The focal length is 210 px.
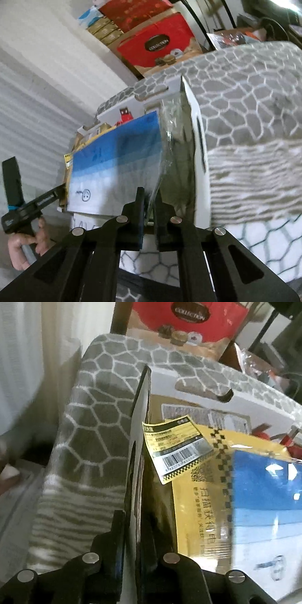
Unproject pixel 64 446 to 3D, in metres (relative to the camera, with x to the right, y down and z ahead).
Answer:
(-0.072, -0.006, 0.165)

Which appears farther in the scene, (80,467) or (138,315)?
(138,315)

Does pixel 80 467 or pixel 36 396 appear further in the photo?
pixel 36 396

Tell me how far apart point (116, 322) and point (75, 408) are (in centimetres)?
48.1

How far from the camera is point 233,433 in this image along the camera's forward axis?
0.142 meters

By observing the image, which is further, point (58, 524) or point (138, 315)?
point (138, 315)

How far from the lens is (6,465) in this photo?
387 mm

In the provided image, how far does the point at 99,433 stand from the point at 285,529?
166 mm

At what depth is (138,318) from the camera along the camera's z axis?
51.0cm

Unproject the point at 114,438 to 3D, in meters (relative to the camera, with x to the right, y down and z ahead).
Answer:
(-0.032, -0.013, 0.183)

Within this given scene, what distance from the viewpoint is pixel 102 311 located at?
13.65 inches

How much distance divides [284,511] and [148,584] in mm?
104

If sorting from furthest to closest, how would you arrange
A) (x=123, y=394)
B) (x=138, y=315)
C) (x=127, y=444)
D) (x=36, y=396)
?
(x=138, y=315) > (x=36, y=396) > (x=123, y=394) > (x=127, y=444)

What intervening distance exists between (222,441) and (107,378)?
14.5cm

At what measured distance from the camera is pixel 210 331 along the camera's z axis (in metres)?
0.541

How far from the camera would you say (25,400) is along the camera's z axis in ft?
1.107

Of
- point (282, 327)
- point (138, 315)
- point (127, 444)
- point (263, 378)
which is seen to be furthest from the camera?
point (282, 327)

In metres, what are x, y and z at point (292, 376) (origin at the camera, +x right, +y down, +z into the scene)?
(0.641, -0.347, 0.745)

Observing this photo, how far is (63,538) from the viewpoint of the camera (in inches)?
5.13

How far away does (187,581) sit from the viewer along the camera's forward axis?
0.065m

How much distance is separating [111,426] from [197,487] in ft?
0.350

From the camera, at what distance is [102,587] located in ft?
0.208

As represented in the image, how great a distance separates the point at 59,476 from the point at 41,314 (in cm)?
25.3
